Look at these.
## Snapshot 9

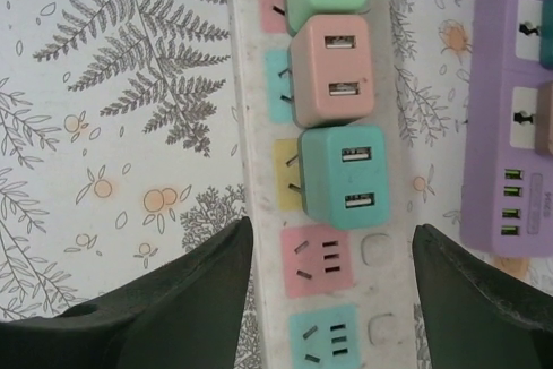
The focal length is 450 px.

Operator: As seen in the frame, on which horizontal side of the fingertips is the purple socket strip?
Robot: right
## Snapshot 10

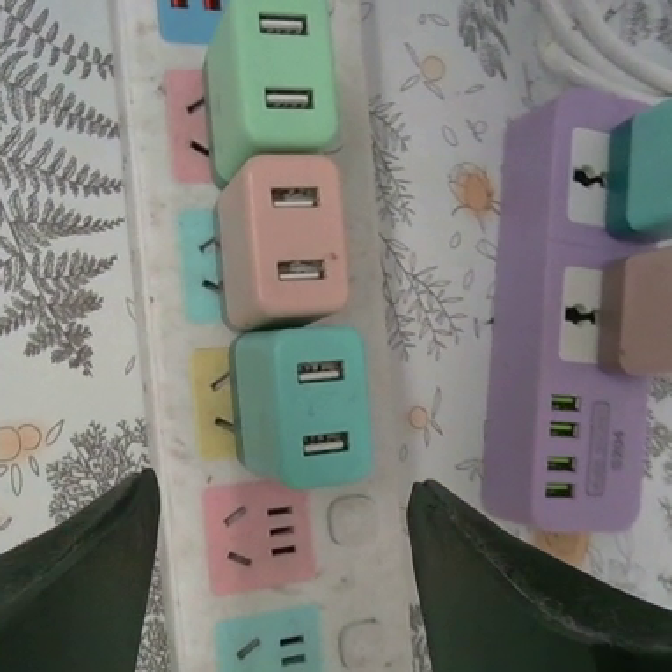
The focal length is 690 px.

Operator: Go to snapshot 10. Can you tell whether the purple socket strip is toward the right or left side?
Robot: right
